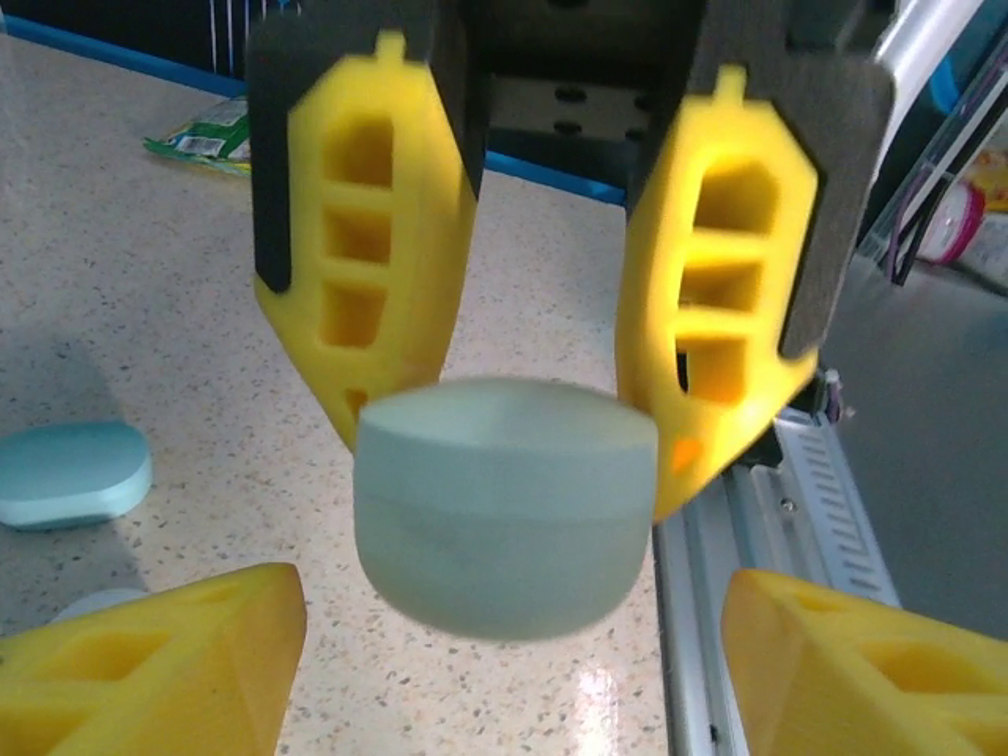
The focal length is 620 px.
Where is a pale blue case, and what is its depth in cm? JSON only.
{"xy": [74, 473], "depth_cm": 24.0}
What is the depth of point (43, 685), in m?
0.058
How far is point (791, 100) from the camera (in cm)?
7.6
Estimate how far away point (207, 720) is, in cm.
6.5
